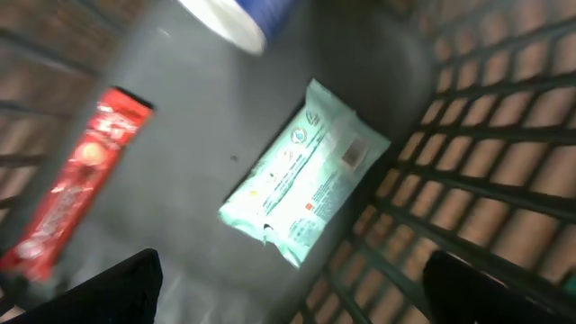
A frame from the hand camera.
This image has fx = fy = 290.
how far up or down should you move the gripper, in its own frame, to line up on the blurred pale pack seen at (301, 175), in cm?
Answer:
Down by 4.3 cm
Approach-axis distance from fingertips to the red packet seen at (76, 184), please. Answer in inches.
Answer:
About 4.9 in
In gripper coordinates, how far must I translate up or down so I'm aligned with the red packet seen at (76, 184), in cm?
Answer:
Down by 4.3 cm
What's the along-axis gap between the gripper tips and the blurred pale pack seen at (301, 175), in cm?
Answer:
About 13.9 cm
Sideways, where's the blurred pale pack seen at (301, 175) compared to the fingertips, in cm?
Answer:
Right by 1.0 cm
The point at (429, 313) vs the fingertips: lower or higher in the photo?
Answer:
Lower
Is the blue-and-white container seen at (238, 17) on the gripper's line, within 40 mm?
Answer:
No
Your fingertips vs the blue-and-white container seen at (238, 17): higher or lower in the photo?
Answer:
Lower
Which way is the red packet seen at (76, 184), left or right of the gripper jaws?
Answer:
Left
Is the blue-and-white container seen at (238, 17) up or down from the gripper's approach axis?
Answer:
Up
